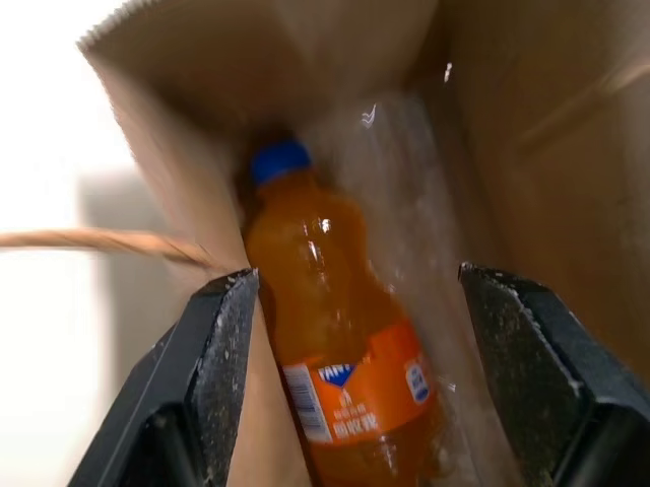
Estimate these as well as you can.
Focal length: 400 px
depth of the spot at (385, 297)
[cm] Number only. 16.2
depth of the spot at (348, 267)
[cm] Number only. 15.9
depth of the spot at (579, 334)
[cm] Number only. 6.7
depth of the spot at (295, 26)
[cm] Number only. 11.8
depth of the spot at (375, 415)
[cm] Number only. 14.7
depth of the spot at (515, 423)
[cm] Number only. 7.4
